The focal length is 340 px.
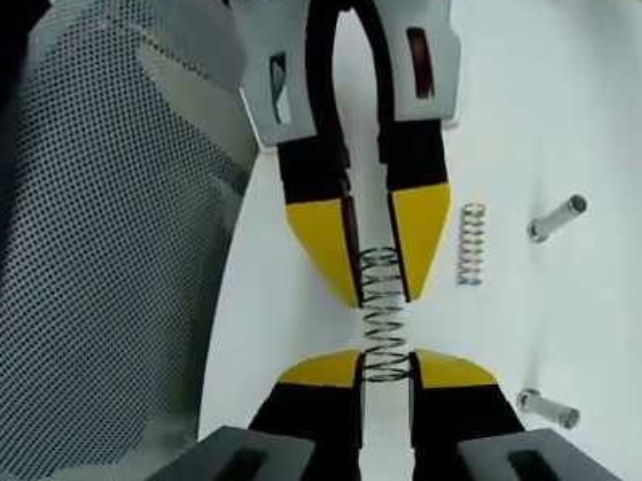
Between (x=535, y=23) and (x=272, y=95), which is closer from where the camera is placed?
(x=272, y=95)

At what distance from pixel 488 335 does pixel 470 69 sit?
21.0 centimetres

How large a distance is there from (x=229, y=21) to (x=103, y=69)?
0.104 metres

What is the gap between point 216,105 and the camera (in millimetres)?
237

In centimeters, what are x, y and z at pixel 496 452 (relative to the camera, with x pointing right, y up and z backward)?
(3.0, -4.1, -4.9)

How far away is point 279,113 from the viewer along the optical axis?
11.6 cm

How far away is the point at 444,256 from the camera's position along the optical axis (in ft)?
0.672

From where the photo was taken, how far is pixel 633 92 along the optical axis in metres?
0.206

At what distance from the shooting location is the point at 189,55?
0.657 ft

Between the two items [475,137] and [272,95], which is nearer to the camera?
[272,95]

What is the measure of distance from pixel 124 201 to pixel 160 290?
2.59 inches

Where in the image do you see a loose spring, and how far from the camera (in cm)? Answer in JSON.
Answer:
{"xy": [473, 245], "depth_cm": 20.3}

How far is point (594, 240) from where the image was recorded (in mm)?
186

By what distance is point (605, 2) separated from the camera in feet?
0.780

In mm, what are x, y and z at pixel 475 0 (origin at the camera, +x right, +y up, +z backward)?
(151, 246, -260)

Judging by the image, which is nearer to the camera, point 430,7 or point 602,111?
point 430,7

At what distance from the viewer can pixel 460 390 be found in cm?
7.7

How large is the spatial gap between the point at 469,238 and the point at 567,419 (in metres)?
0.129
